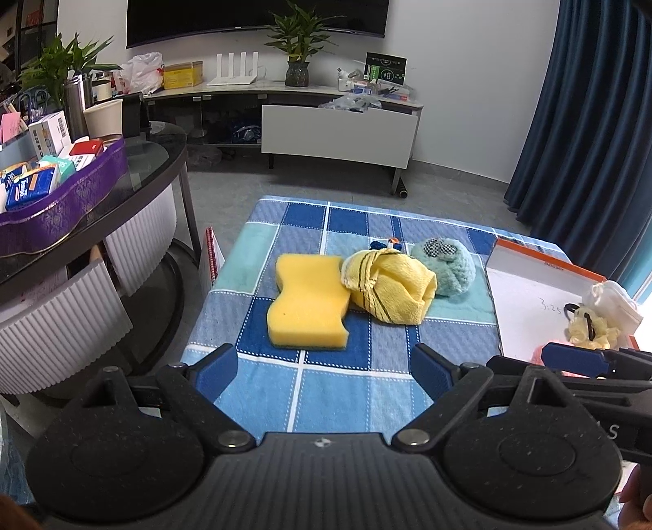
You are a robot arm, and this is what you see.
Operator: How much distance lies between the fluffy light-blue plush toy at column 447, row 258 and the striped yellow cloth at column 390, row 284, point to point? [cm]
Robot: About 7.5 cm, straight-line.
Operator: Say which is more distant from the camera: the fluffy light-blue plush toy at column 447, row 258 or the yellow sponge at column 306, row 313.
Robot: The fluffy light-blue plush toy lies farther out.
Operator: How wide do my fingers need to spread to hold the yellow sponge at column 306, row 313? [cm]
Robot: Approximately 6.4 cm.
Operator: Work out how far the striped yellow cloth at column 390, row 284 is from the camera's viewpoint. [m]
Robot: I'd estimate 0.275 m.
